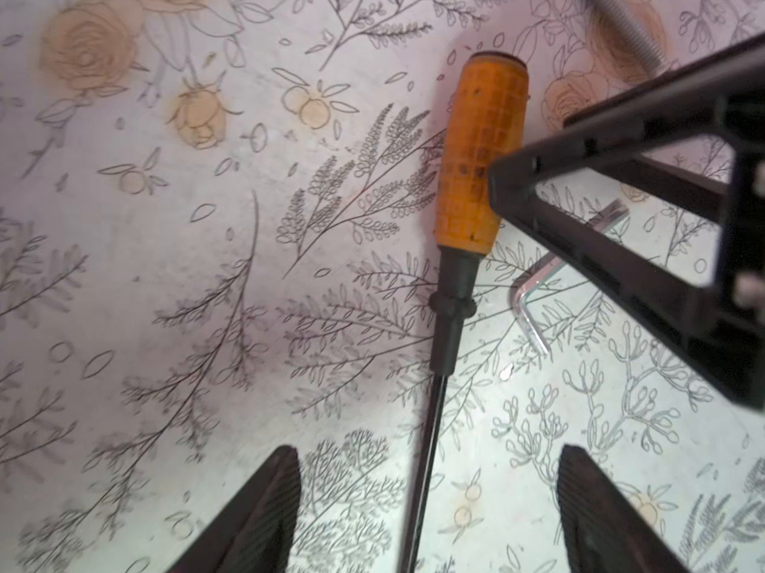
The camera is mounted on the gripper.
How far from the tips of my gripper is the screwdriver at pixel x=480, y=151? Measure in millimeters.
Distance is 89 millimeters.
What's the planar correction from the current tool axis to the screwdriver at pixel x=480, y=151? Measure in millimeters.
Go 18 millimeters right and 51 millimeters up.
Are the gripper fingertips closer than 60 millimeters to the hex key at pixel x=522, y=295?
No.
